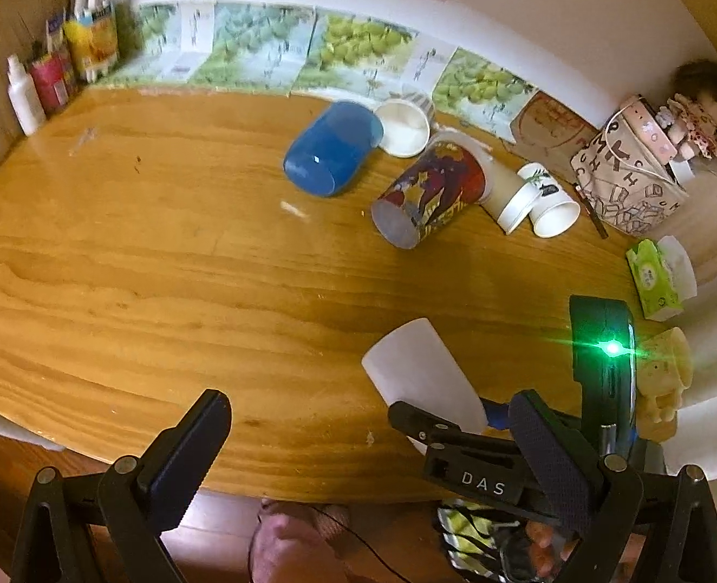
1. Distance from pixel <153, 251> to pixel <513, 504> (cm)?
31.8
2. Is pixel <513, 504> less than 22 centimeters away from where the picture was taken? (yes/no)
Yes.
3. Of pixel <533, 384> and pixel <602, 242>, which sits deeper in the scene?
pixel <602, 242>
